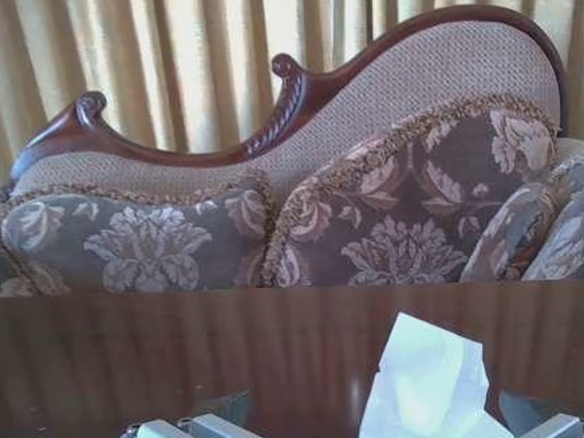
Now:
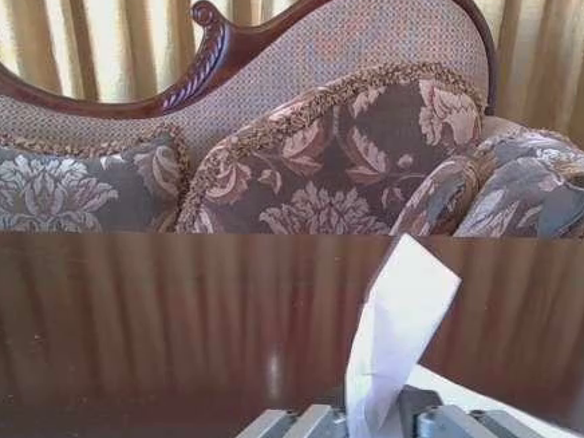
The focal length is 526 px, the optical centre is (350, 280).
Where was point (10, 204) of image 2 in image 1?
[120, 250]
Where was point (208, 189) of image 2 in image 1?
[292, 228]
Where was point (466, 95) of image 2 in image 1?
[538, 122]
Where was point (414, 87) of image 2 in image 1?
[485, 119]
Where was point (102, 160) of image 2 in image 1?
[197, 206]
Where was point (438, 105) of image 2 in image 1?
[510, 133]
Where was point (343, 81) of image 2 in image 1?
[416, 118]
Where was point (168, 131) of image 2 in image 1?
[253, 176]
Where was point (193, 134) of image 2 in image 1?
[276, 176]
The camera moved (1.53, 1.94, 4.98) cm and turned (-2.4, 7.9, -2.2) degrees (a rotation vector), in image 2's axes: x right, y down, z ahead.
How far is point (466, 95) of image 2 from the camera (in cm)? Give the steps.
Match in image 1: (538, 122)
Lens distortion: small
Without the rotation = (538, 122) rotated by (2.4, -7.9, 2.2) degrees = (468, 110)
Parallax in y = 110 - 95 = 15 px
Pixels from centre = 110 - 280 = -170 px
Depth = (focal length * move down - pixels from centre * move ahead) / parallax = (526 * 1.94 - (-170) * 4.98) / 15 = (1020.44 - (-846.6)) / 15 = 1867.04 / 15 = 124.5 cm
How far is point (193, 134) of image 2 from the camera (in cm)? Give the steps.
Match in image 1: (276, 176)
Lens distortion: small
Without the rotation = (276, 176) rotated by (2.4, -7.9, 2.2) degrees = (204, 145)
Parallax in x = 204 - 193 = 11 px
Pixels from centre = 204 - 350 = -146 px
Depth = (focal length * move right - pixels from centre * move ahead) / parallax = (526 * 1.53 - (-146) * 4.98) / 11 = (804.78 - (-727.08)) / 11 = 1531.86 / 11 = 139.3 cm
